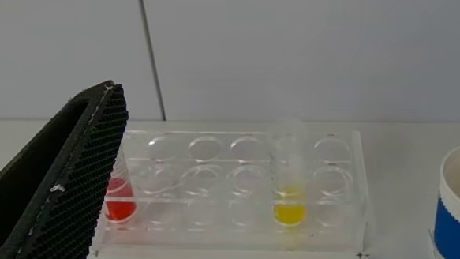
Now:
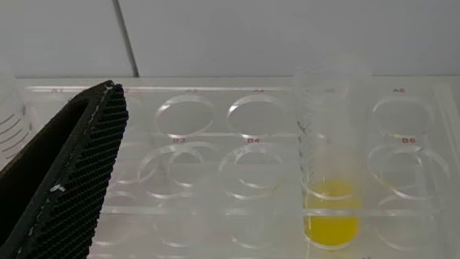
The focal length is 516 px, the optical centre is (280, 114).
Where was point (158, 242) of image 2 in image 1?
[186, 223]
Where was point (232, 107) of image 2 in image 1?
[233, 144]
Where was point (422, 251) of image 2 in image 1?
[342, 228]
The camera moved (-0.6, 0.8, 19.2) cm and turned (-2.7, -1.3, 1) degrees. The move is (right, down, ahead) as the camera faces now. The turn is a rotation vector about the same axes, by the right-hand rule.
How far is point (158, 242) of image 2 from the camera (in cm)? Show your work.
Match in image 1: (186, 223)
Lens distortion: small
With the camera's turn undone = (186, 223) rotated by (2.7, 1.3, -1) degrees = (201, 199)
Parallax in x = 201 - 158 = 43 px
Pixels from centre = 201 - 280 = -79 px
Depth = (focal length · move right - pixels from centre · move ahead) / parallax = (516 · (-0.6) - (-79) · 19.2) / 43 = (-309.6 - (-1516.8)) / 43 = 1207.2 / 43 = 28.1 cm
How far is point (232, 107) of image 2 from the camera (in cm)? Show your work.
Match in image 1: (233, 144)
Lens distortion: small
With the camera's turn undone = (233, 144) rotated by (2.7, 1.3, -1) degrees = (245, 120)
Parallax in x = 245 - 232 = 13 px
Pixels from centre = 245 - 280 = -35 px
Depth = (focal length · move right - pixels from centre · move ahead) / parallax = (516 · (-0.6) - (-35) · 19.2) / 13 = (-309.6 - (-672)) / 13 = 362.4 / 13 = 27.9 cm
